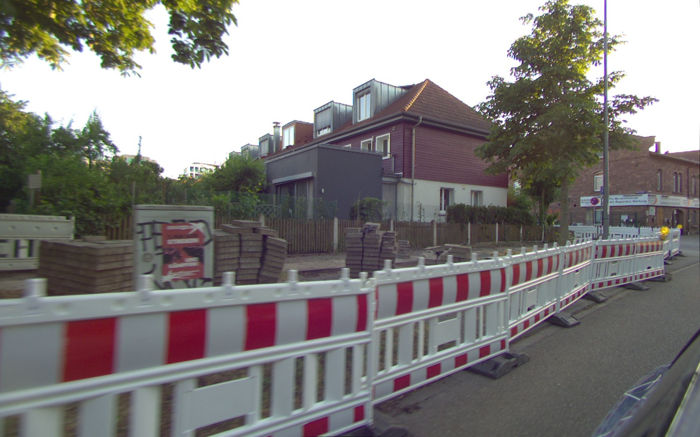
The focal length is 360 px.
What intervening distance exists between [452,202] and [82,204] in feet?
52.9

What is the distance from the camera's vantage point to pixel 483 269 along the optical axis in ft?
31.2

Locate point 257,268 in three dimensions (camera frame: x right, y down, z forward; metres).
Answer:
(-1.37, 0.81, 5.63)

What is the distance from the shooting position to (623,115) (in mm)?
12069

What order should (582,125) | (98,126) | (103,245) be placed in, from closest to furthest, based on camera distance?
(103,245)
(582,125)
(98,126)

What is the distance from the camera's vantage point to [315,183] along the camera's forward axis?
15.1 meters

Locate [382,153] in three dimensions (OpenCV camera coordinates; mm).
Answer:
(1924, -3062, 18878)

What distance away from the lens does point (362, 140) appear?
1990 cm

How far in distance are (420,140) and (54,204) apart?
14.5 metres

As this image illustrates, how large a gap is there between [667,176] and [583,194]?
7.06 m

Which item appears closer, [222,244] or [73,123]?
[222,244]

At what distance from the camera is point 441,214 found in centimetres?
1863

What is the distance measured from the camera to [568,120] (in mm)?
9808

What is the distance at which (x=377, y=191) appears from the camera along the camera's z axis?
16.7 metres

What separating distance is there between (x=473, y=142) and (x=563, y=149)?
917 cm

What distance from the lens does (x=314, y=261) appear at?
8917 mm

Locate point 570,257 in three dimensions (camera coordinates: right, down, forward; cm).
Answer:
(350, 64, 563)

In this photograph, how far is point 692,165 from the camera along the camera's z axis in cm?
3881

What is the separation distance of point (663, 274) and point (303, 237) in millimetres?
9573

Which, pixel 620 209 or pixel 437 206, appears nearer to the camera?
pixel 437 206

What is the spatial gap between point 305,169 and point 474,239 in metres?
8.53

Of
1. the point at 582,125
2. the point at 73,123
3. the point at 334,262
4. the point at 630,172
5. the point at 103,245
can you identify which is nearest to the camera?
the point at 103,245

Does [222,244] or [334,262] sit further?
[334,262]
